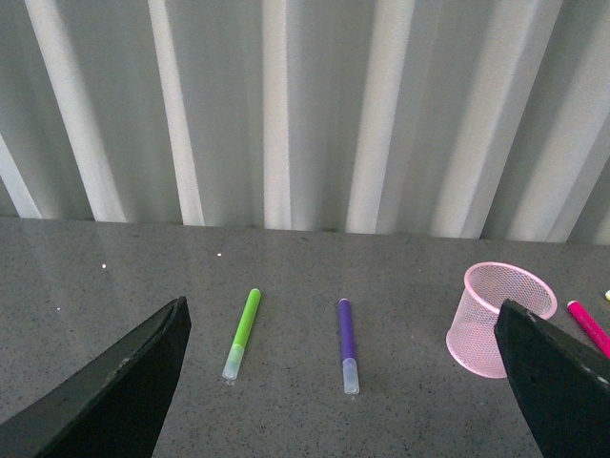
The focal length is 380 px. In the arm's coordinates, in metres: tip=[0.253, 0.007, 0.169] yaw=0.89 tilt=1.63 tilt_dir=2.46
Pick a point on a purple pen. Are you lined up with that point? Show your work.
Purple pen: at (348, 344)
Spot straight below the gripper: below the image
Gap right in the image ≈ 0.049 m
Gap up in the image ≈ 0.254 m
Image right, in the arm's axes = (cos(yaw), sin(yaw)) = (cos(0.89), sin(0.89)) = (0.629, 0.777)
Image up, in the arm's axes = (-sin(yaw), cos(yaw)) = (-0.777, 0.629)
Move = gap right * image right + gap up * image up = 0.049 * (0.629, 0.777) + 0.254 * (-0.777, 0.629) = (-0.167, 0.198) m
Target = tip + move = (0.253, 0.007) + (-0.167, 0.198) = (0.086, 0.205) m
Distance to move = sqrt((-0.167)^2 + 0.198^2) = 0.259 m
Lined up (within 0.02 m)? 0.259 >= 0.02, so no
